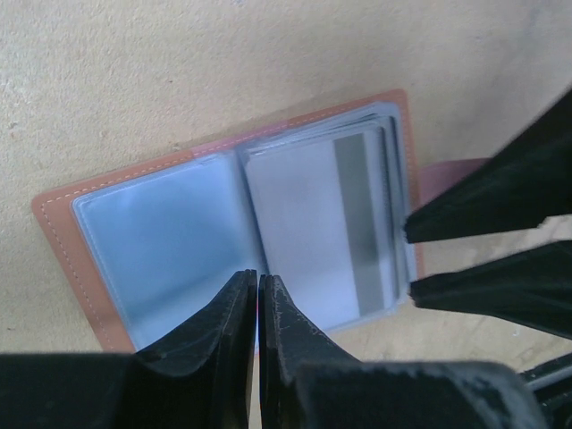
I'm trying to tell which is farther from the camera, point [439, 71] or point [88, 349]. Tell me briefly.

Farther: point [439, 71]

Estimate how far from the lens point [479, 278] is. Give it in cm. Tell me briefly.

Maybe 13 centimetres.

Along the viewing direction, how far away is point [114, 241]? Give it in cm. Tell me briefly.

Point [114, 241] sits about 14 centimetres away.

